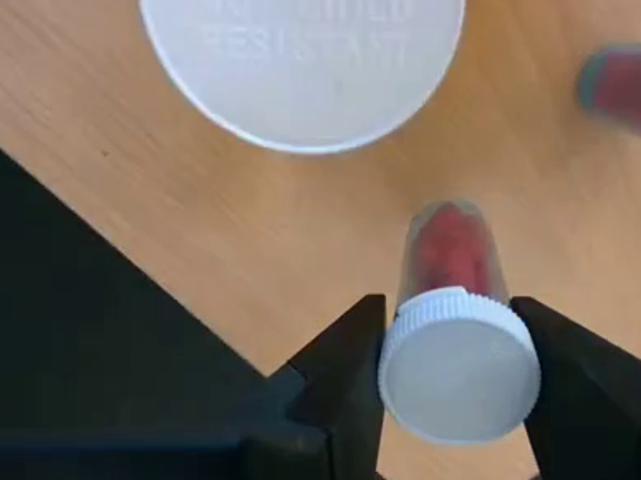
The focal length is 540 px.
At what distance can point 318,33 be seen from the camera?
7.8 centimetres

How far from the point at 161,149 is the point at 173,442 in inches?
5.30

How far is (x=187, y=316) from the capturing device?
7.17 inches

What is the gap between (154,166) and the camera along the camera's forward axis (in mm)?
162

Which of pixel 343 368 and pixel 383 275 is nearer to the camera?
pixel 343 368

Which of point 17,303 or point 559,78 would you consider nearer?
point 559,78

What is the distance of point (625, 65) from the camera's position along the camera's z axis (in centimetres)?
12.3

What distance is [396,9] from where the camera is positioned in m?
0.076

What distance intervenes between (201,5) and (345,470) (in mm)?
65

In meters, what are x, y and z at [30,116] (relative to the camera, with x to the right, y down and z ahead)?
(-0.078, -0.034, 0.158)

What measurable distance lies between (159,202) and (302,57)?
99 mm

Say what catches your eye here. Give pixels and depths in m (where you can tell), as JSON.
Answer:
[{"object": "shelf", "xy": [81, 171], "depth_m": 0.163}, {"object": "small red bottle", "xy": [449, 254]}]

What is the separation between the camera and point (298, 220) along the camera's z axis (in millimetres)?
165

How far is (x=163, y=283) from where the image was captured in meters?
0.175

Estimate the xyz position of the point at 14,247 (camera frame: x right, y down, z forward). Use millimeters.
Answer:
(-91, 2, 176)

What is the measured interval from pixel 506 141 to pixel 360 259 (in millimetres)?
57

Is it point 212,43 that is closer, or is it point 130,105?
point 212,43

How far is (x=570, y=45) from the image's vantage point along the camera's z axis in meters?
0.141
